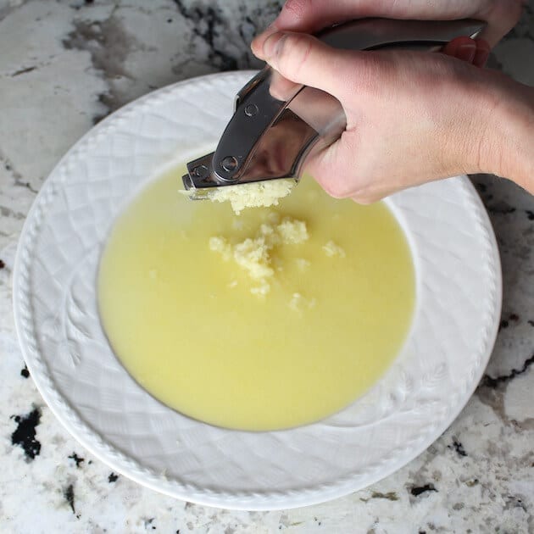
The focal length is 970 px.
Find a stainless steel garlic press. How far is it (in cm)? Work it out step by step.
Position in the image: (303, 108)
Endpoints: (188, 189), (478, 21)
Span in pixels = √((478 − 188)² + (189 − 21)²) = 335 px
Real span ≈ 16.3 cm
Depth = focal length × real span ÷ span in pixels = 970 × 16.3 ÷ 335 = 47.2 cm
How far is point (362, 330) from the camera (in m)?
0.525
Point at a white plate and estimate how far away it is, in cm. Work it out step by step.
Position in the image: (200, 445)
Endpoints: (17, 262), (471, 391)
Span in pixels = √((471 − 17)² + (391 − 262)²) = 472 px
Real span ≈ 25.0 cm
Depth = focal length × real span ÷ span in pixels = 970 × 25.0 ÷ 472 = 51.4 cm
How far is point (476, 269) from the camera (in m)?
0.526
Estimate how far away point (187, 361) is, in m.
0.518
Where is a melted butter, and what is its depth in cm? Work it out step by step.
Position in the image: (243, 329)
Endpoints: (98, 298), (411, 314)
Span in pixels = √((411 − 98)² + (314 − 298)²) = 313 px
Real span ≈ 17.1 cm
Depth = focal length × real span ÷ span in pixels = 970 × 17.1 ÷ 313 = 53.0 cm
